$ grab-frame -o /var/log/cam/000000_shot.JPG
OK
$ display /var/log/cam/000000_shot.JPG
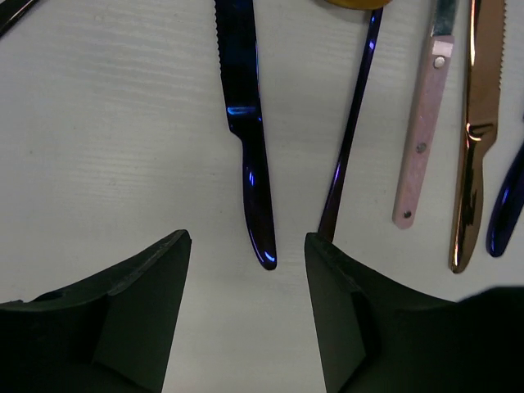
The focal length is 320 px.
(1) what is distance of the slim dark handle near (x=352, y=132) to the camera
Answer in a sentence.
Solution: It's about 18cm away.
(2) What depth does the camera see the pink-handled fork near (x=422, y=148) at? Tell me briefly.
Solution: Estimated at 18cm.
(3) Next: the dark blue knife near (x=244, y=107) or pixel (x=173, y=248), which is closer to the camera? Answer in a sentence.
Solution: The closer one is pixel (x=173, y=248).
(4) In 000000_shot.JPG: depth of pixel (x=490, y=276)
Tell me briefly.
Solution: 25cm from the camera.
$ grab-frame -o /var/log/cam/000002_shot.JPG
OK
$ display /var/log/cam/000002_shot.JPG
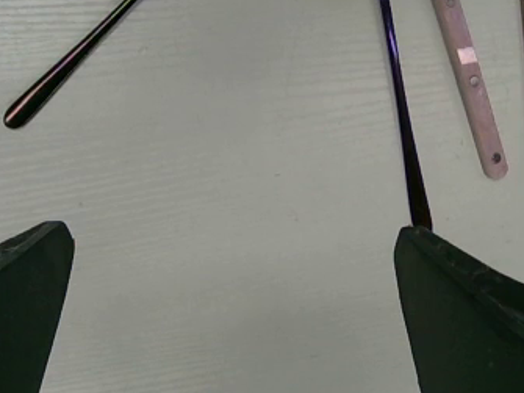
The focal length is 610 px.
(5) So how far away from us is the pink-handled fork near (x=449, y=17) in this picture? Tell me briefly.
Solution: 33cm, roughly.
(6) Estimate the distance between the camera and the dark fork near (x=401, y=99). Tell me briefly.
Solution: 33cm from the camera.
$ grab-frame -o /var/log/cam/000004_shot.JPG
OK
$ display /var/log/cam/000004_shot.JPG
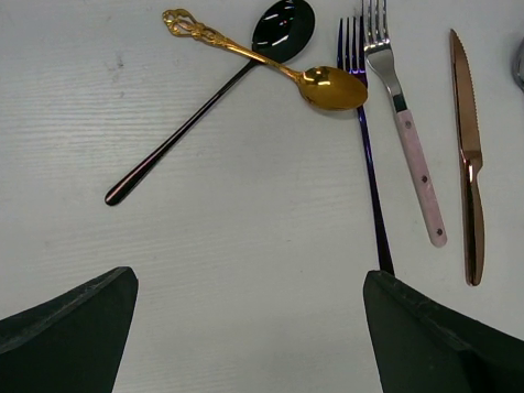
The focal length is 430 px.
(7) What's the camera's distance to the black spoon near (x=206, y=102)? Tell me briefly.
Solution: About 33cm.
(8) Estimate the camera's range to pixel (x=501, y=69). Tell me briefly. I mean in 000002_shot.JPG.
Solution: 35cm.
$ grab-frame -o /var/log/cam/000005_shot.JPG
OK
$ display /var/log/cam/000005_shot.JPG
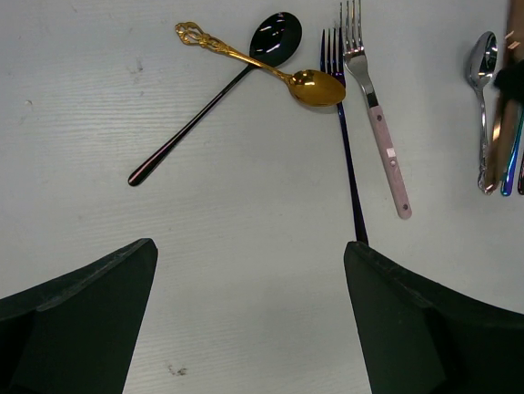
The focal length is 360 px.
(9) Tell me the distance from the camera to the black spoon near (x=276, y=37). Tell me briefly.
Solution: Approximately 32cm.
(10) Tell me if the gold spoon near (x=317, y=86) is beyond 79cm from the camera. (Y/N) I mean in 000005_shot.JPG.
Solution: N.
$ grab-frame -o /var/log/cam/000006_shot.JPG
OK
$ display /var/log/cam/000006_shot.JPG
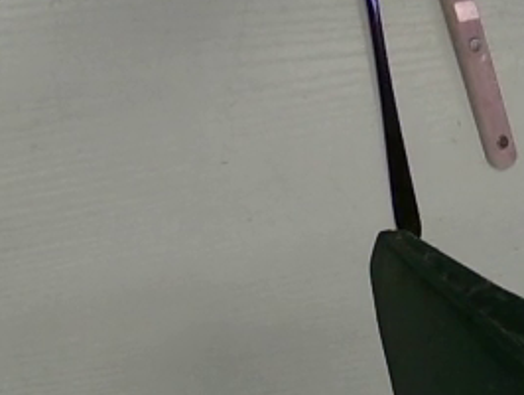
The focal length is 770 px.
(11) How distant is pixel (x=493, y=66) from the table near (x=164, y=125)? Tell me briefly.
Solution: Just about 15cm.
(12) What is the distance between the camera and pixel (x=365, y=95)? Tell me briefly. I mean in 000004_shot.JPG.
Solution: Approximately 33cm.
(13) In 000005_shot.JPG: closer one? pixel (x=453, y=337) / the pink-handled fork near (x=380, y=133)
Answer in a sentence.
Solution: That's pixel (x=453, y=337).
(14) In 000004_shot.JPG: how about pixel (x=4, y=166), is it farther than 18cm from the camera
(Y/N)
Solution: Y.
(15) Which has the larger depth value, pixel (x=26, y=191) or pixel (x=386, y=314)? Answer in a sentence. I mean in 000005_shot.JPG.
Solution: Pixel (x=26, y=191) is the more distant one.
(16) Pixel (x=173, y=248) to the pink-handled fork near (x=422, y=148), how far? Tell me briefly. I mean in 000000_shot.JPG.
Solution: Around 15cm, point to point.
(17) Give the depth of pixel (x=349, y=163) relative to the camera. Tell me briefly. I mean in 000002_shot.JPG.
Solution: 33cm.
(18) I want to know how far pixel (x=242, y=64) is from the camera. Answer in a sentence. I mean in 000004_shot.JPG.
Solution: I'd estimate 34cm.
